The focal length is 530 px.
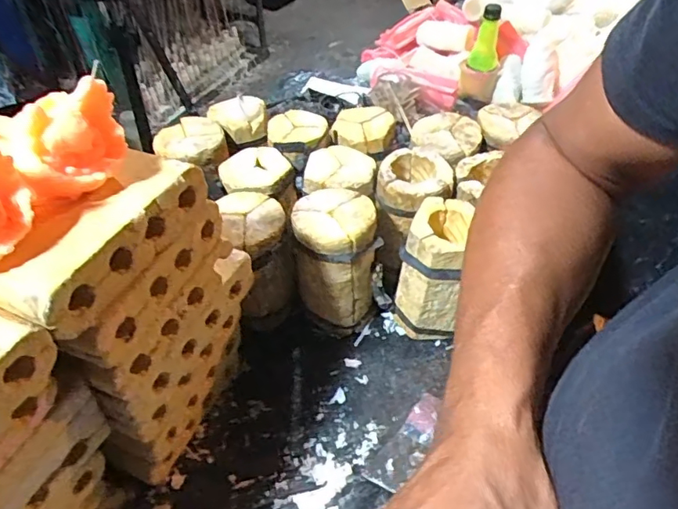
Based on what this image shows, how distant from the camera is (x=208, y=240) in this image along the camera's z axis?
1.498 feet

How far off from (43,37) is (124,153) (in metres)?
1.68

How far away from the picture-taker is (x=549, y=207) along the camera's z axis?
33.8 cm

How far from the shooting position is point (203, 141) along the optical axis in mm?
673

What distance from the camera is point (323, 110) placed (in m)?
0.89

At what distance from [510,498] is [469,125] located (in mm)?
541

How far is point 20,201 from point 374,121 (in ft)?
1.55

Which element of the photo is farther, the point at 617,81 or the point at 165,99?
the point at 165,99

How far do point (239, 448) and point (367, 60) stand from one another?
0.82m

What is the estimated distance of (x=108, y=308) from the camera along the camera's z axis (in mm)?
360

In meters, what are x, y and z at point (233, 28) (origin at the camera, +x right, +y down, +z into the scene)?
(-0.489, -1.048, 2.478)

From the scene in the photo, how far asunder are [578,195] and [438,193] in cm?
26.3

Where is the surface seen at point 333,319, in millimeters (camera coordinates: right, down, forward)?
(-6, 77, 632)

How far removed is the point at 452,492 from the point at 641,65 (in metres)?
0.23

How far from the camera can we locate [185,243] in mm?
425

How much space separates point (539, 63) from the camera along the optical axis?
97.3 centimetres

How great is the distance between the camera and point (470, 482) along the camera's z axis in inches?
8.89

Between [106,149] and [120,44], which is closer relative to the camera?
[106,149]

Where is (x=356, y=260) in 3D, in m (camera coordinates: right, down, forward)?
(0.019, 0.006, 0.578)

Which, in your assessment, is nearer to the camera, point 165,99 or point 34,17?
point 34,17

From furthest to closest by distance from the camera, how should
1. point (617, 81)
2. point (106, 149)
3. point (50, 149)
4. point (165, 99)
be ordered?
point (165, 99) → point (106, 149) → point (50, 149) → point (617, 81)

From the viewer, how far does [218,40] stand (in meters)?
2.40

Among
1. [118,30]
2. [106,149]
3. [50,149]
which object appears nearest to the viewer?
[50,149]
